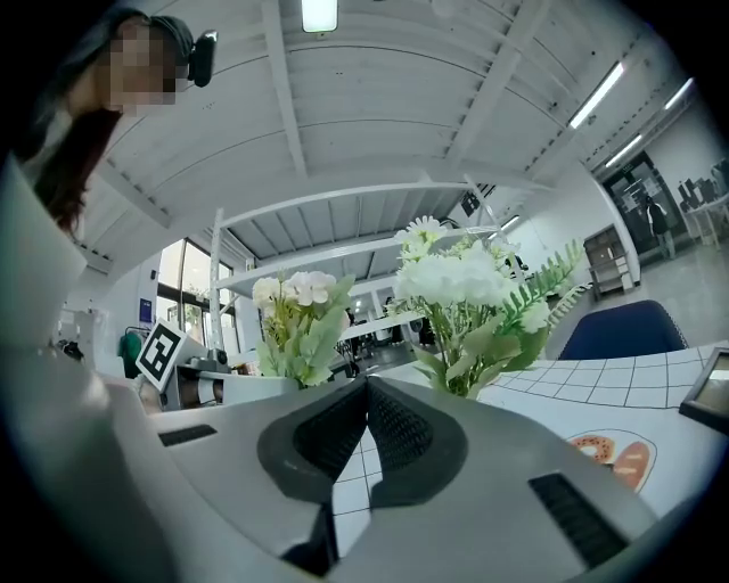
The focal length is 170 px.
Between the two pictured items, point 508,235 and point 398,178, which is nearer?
point 398,178

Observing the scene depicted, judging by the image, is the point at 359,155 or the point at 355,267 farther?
the point at 359,155

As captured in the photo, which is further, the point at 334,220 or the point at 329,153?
the point at 329,153

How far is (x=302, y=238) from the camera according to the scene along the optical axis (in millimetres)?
1395

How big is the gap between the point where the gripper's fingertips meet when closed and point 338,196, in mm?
1138

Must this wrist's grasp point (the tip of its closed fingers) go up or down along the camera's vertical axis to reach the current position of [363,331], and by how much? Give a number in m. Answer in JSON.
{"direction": "down", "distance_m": 0.136}

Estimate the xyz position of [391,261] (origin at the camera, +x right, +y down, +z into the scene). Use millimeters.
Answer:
(173, -229, 1234)

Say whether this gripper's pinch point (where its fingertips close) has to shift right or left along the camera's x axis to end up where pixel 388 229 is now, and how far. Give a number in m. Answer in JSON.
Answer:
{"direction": "right", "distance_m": 0.216}

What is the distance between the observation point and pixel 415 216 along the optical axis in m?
1.498

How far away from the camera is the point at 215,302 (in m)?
0.763

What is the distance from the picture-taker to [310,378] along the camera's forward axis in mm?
182

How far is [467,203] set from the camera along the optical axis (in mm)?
4064

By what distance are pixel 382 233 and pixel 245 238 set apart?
1.215m

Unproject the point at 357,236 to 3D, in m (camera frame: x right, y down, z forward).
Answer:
(-0.099, -0.540, 1.596)

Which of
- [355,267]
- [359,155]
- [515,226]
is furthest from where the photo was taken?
[515,226]

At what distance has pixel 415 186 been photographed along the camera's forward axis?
108.6 centimetres

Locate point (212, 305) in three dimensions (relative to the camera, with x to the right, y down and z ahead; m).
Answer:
(-0.848, 0.071, 0.753)

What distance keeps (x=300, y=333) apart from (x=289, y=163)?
2.153m

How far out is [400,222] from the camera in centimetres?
154.9

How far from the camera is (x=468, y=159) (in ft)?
6.511

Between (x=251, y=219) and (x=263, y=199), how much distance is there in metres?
1.093

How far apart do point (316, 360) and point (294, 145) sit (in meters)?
1.888

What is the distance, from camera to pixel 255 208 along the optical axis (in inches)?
67.08

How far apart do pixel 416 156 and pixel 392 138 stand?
0.472 meters

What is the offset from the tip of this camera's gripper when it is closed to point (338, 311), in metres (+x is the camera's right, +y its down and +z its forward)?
(-0.028, -0.030, 0.102)

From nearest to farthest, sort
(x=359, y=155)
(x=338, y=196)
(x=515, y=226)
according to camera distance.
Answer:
1. (x=338, y=196)
2. (x=359, y=155)
3. (x=515, y=226)

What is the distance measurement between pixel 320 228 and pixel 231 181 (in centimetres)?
140.2
